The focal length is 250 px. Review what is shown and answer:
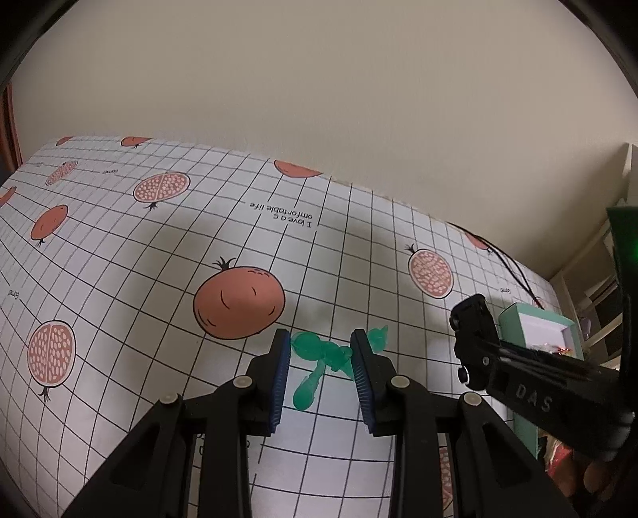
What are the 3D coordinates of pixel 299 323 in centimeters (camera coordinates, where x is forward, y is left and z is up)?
(17.9, 1.4, -3.6)

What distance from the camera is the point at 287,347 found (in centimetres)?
10.4

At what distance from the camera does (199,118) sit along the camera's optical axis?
315mm

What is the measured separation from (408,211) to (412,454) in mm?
305

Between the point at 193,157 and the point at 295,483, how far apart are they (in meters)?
0.36

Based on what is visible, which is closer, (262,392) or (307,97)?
(262,392)

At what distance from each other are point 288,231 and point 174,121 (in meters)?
0.34

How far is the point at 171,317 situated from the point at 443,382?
0.733 ft

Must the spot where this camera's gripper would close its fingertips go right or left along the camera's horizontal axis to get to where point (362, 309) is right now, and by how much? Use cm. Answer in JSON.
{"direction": "right", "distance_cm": 3.7}

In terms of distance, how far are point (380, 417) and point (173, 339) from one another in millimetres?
144

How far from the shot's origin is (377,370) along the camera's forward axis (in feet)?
0.27

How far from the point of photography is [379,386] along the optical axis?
0.246 ft

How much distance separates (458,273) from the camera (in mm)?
263

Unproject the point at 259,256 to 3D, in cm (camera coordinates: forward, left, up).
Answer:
(20.6, 5.0, 1.6)

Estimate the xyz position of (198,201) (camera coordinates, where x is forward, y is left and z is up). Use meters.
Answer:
(0.227, 0.125, 0.077)

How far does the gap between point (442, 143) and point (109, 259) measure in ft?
1.44

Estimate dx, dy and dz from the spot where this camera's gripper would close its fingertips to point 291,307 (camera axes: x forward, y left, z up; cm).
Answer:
(5.5, 2.0, 1.0)

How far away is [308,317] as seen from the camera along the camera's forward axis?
0.603 ft

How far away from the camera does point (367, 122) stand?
300mm

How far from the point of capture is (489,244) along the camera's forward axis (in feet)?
1.12

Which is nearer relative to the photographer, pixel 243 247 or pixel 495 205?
pixel 243 247

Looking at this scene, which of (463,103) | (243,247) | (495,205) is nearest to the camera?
(243,247)

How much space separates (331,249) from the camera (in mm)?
230

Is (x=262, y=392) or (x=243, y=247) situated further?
(x=243, y=247)

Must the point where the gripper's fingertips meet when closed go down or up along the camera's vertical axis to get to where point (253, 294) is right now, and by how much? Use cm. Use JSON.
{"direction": "up", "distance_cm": 1.9}

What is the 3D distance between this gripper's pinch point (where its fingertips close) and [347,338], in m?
0.06

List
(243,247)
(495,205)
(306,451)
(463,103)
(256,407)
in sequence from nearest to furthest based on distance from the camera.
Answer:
(256,407) < (306,451) < (243,247) < (463,103) < (495,205)
